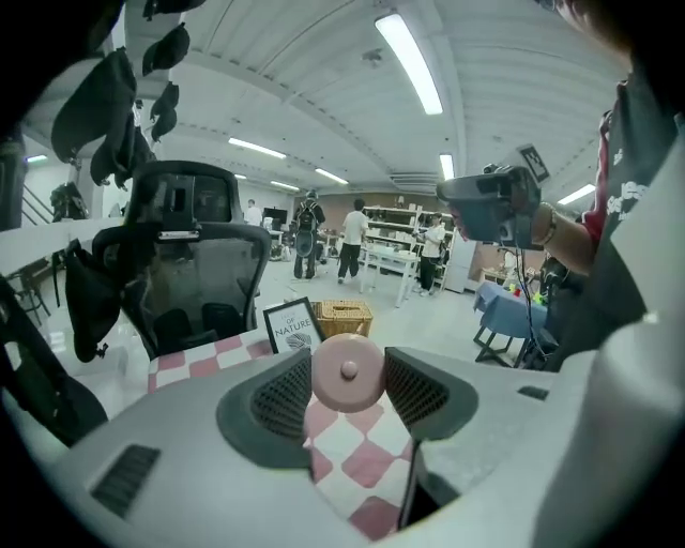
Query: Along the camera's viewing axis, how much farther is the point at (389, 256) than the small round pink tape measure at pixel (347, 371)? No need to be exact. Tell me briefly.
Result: Estimated 2260 mm.
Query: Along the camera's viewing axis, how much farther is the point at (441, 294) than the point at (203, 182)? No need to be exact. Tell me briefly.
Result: Estimated 3002 mm.
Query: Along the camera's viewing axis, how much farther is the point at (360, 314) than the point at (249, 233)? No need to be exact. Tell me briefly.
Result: Estimated 133 mm.
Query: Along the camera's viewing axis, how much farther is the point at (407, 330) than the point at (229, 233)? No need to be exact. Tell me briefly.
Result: Estimated 1471 mm.
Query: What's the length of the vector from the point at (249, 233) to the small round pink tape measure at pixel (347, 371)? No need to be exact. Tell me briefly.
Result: Approximately 453 mm.
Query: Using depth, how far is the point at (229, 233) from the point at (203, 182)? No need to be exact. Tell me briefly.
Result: Estimated: 146 mm.
